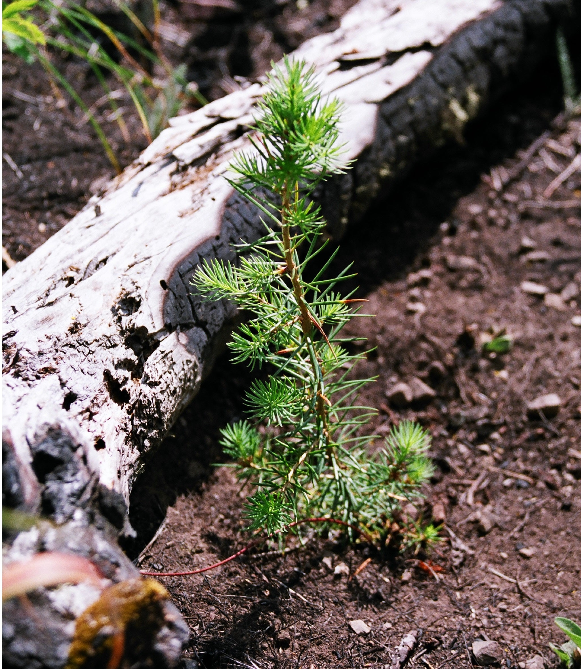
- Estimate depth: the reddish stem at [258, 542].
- 0.300 metres.
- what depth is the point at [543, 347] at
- 0.385 metres.
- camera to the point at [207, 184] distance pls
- 0.322 metres.
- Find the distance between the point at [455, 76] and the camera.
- 0.428 metres.
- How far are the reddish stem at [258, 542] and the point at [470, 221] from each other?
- 0.234 metres.
